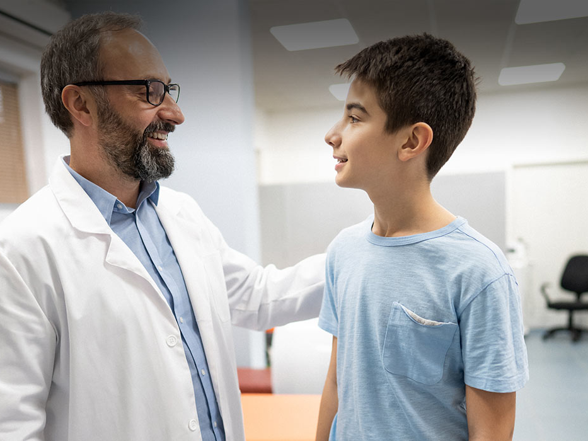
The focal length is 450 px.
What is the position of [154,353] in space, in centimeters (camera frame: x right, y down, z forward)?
(-30, 28, 94)

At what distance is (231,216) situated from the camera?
2.41m

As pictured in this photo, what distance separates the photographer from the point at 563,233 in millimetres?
5254

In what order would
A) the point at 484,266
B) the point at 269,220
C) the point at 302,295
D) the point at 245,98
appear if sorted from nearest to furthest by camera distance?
the point at 484,266
the point at 302,295
the point at 269,220
the point at 245,98

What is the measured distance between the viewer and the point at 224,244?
4.36 ft

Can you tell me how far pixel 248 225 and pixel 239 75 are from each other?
0.76 metres

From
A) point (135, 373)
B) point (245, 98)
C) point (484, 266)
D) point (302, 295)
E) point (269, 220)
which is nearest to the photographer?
point (484, 266)

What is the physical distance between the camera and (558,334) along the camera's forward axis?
16.6ft

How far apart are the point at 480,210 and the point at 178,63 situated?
1.51m

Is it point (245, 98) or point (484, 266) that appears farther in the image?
point (245, 98)

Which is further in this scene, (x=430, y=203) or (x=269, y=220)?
(x=269, y=220)

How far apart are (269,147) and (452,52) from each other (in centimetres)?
331

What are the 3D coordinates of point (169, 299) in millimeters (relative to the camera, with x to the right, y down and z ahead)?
(-285, 181, 1019)

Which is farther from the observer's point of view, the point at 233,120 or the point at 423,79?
the point at 233,120

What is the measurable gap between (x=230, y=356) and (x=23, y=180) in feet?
7.27

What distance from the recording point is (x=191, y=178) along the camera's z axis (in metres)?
2.38

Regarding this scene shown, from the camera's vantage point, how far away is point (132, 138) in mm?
984

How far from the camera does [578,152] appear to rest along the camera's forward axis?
16.5 ft

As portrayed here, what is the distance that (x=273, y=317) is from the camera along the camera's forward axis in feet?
4.18

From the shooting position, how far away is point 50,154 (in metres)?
2.66

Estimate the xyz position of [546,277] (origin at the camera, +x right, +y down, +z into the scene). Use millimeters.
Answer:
(2868, 651, 5340)

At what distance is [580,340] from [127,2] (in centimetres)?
504

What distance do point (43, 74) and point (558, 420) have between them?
245cm
